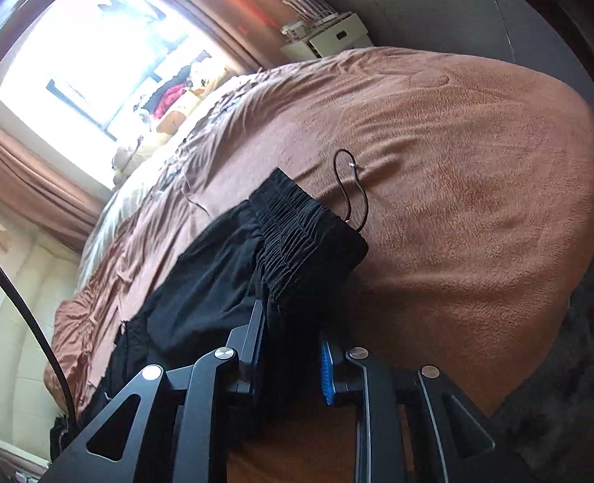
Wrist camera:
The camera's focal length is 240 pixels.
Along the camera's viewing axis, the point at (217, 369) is 6.6 centimeters out.
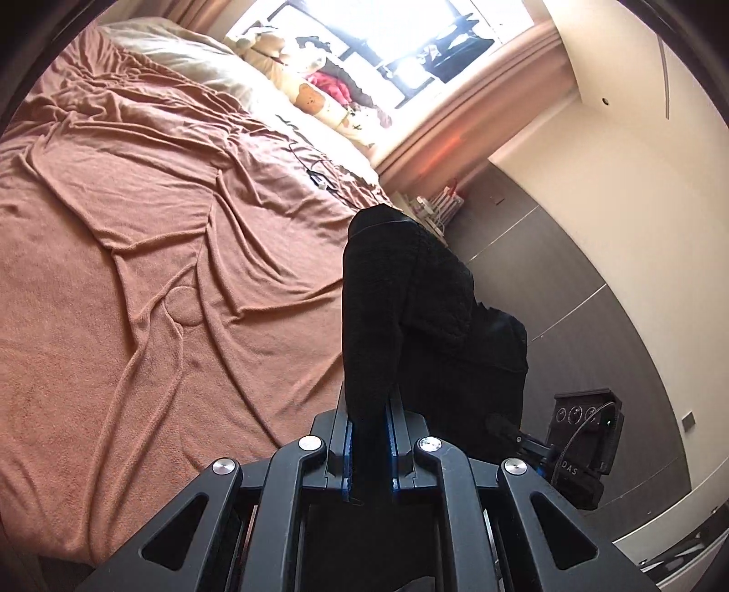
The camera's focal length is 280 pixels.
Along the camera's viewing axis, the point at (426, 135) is 145.2 centimeters out.
